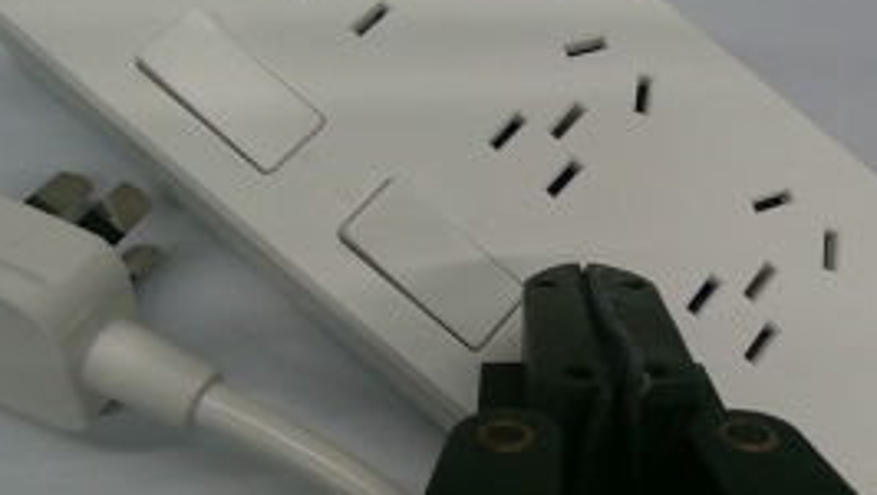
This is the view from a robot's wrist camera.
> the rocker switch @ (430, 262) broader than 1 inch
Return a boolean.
False
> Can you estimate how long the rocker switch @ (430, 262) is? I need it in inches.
1.1
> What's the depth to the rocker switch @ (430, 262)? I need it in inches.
4.5
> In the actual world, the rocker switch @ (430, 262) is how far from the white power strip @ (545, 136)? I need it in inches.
1.2
